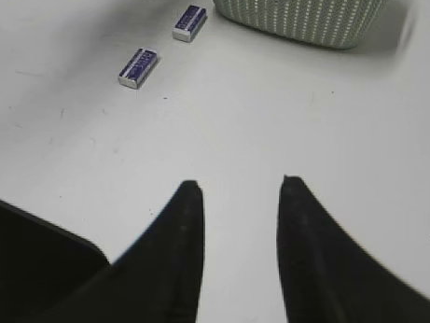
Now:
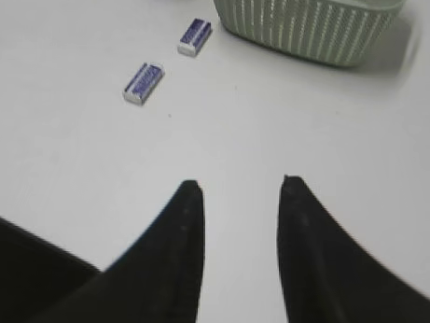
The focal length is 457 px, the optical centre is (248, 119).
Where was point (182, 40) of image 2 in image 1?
[177, 26]
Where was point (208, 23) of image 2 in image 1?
[203, 9]
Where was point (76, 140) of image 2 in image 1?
[73, 125]
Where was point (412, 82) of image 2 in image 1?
[409, 63]
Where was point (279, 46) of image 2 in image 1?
[274, 29]
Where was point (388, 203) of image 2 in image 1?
[386, 180]
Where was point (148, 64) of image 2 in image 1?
[143, 50]
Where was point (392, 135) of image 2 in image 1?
[389, 115]
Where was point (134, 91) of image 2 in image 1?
[130, 76]
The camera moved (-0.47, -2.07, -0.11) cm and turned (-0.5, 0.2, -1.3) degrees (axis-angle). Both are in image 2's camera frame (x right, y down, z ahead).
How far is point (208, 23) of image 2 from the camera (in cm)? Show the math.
Match in image 1: (203, 9)
Lens distortion: small
With the camera's turn undone = (203, 9) rotated by (0.5, -0.2, 1.3) degrees = (204, 4)
Disparity in y = 4 - 23 = -19 px
Pixels from centre = 4 - 119 = -115 px
Depth = (focal length × move down - pixels from centre × move ahead) / disparity = (457 × (-2.07) - (-115) × (-0.11)) / (-19) = (-945.99 - 12.65) / (-19) = -958.64 / (-19) = 50.5 cm
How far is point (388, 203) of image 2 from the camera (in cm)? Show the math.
Match in image 1: (386, 180)
Lens distortion: small
With the camera's turn undone = (386, 180) rotated by (0.5, -0.2, 1.3) degrees = (383, 179)
Disparity in y = 179 - 203 = -24 px
Pixels from centre = 179 - 119 = 60 px
Depth = (focal length × move down - pixels from centre × move ahead) / disparity = (457 × (-2.07) - 60 × (-0.11)) / (-24) = (-945.99 - (-6.6)) / (-24) = -939.39 / (-24) = 39.1 cm
